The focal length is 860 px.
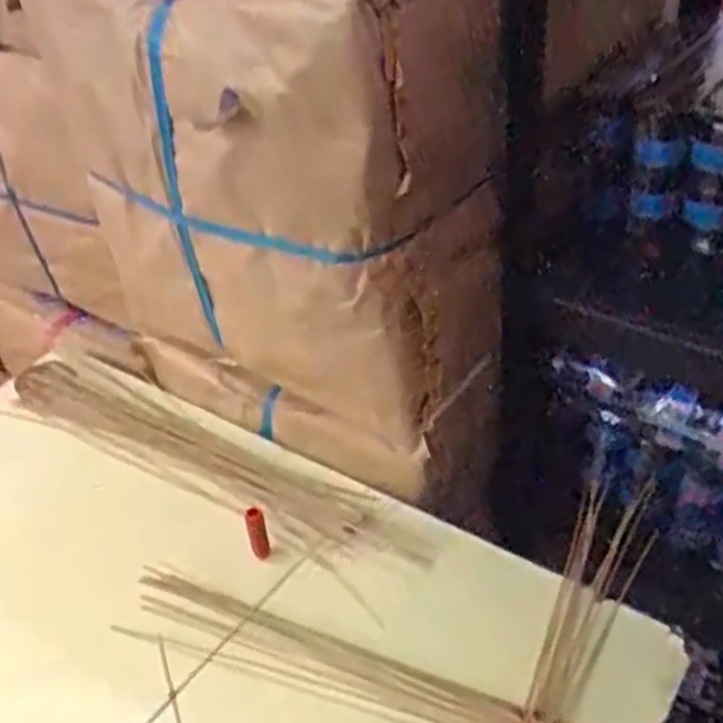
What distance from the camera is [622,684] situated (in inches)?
26.77

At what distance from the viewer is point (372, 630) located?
761 millimetres

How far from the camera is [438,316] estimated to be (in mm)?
742

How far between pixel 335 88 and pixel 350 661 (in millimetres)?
448

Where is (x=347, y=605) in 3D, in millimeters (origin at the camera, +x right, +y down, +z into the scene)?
(-13, 218, 775)

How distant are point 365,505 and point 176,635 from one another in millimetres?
206

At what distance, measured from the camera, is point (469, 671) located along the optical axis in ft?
2.378

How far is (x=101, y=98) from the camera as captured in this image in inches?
34.04

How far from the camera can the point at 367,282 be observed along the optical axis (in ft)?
2.228

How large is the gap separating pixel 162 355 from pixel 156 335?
0.95 inches

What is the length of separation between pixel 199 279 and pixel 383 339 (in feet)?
0.627

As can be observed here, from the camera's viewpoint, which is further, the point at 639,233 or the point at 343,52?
the point at 639,233

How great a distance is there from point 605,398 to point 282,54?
0.499 m

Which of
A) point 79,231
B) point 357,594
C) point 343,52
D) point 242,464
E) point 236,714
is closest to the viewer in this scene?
point 343,52

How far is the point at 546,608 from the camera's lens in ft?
2.417

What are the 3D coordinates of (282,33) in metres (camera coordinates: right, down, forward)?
(-0.054, -0.226, 0.590)

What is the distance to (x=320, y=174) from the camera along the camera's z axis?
0.635 meters

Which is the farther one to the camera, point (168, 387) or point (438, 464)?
point (168, 387)

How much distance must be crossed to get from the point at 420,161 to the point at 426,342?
15.4 cm

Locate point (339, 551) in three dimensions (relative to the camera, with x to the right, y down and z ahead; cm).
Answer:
(-2.0, 17.6, 79.8)

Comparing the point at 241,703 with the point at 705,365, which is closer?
the point at 241,703

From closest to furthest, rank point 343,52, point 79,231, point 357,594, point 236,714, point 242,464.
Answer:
point 343,52
point 236,714
point 357,594
point 242,464
point 79,231

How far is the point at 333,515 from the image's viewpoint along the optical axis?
2.698ft
